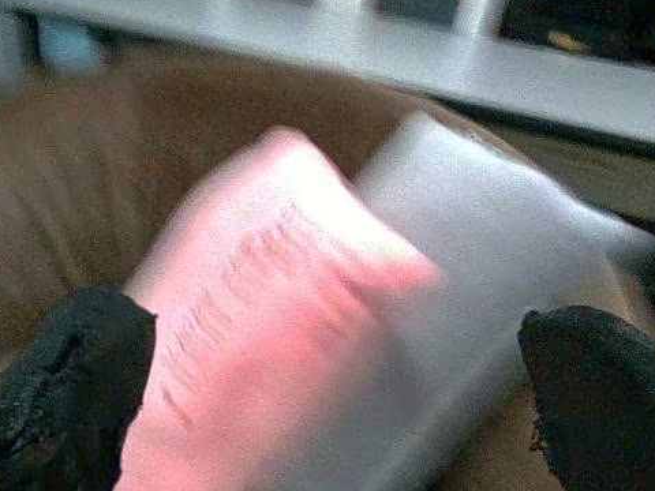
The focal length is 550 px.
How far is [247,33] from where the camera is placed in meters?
0.88

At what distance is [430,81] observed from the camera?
0.83 meters

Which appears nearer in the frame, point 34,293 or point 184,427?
point 184,427

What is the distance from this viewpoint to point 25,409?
60 millimetres

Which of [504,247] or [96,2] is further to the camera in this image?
[96,2]

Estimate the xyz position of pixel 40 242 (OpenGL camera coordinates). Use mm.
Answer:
(-331, 4, -618)

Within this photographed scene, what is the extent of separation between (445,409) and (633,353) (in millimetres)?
355

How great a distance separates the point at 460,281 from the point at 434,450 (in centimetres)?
13.5

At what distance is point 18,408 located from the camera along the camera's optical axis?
6.0 centimetres

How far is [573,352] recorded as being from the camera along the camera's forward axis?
89 millimetres

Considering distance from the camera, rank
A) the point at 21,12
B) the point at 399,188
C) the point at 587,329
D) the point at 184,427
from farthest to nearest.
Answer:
1. the point at 21,12
2. the point at 399,188
3. the point at 184,427
4. the point at 587,329

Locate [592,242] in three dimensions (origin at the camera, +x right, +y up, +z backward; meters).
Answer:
(0.179, 0.002, -0.385)

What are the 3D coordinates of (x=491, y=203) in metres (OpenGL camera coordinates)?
(0.123, 0.031, -0.426)

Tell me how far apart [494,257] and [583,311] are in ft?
1.06

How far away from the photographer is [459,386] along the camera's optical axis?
411 mm

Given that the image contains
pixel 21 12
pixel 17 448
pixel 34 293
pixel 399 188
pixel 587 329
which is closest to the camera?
pixel 17 448

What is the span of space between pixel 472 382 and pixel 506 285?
76 mm

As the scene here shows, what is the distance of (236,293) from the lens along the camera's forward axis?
374mm

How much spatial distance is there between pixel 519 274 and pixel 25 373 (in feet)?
1.24

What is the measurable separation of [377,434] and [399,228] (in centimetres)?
16.6

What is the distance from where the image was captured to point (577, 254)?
38.8cm

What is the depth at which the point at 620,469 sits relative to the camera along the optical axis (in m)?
0.08

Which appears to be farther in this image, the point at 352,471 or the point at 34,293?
the point at 34,293
